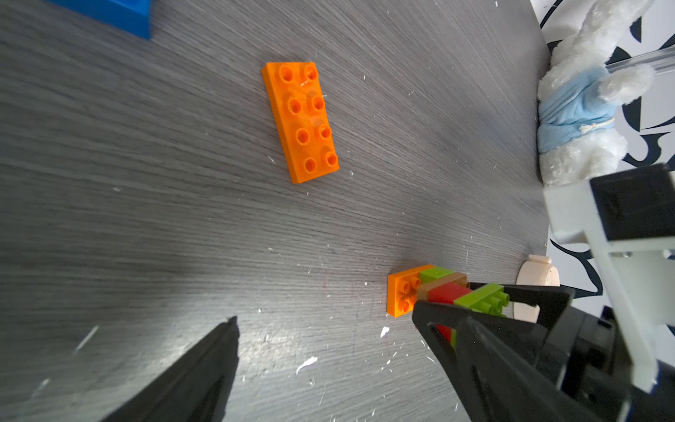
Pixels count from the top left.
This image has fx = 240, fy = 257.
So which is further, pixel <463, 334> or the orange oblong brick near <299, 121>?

the orange oblong brick near <299, 121>

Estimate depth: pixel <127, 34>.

9.9 cm

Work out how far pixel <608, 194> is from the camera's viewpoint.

11.2 cm

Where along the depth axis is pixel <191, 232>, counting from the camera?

11.5 cm

